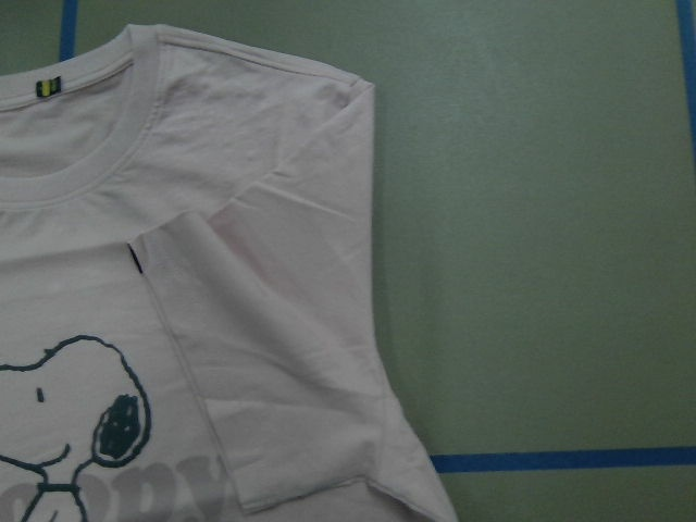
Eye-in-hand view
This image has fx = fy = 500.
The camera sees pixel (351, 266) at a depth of 30.2 cm.
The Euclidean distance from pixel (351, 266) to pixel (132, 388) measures 14.8 cm.
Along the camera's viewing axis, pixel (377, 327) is 29.8 cm out.
